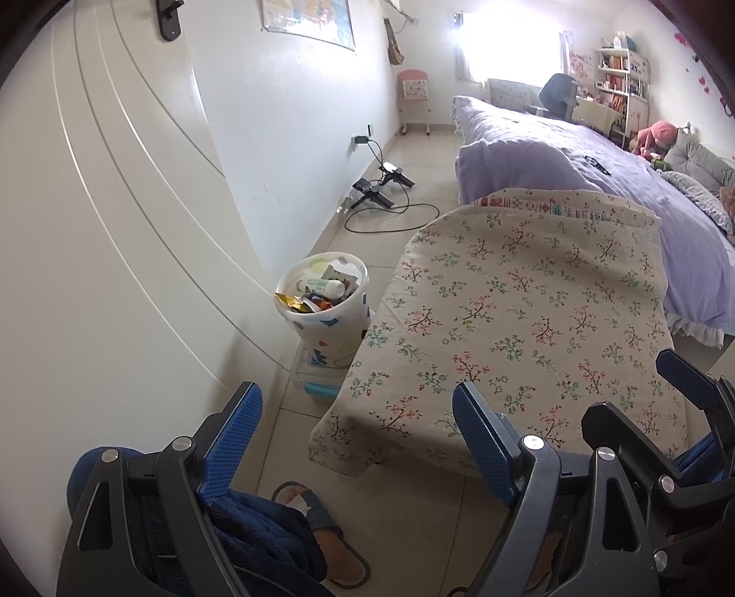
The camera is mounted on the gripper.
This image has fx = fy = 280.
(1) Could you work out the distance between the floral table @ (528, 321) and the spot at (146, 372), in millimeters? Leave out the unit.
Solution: 581
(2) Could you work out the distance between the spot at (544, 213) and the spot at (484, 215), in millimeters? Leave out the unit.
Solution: 124
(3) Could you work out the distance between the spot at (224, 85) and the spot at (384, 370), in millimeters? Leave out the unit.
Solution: 748
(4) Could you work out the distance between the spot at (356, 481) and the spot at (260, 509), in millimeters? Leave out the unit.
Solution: 281
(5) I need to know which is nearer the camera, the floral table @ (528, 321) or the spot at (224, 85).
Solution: floral table @ (528, 321)
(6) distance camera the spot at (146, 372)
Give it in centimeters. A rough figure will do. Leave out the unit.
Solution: 30
